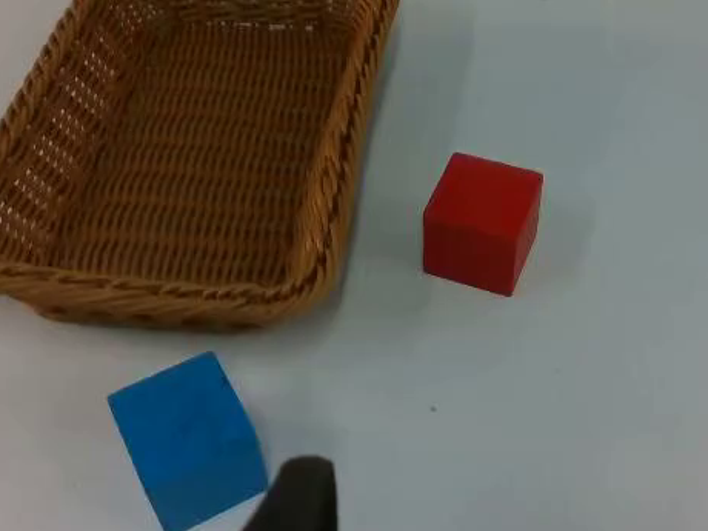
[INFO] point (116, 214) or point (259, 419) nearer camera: point (259, 419)
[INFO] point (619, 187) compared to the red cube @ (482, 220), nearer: red cube @ (482, 220)
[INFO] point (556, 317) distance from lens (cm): 47.4
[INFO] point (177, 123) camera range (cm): 56.6
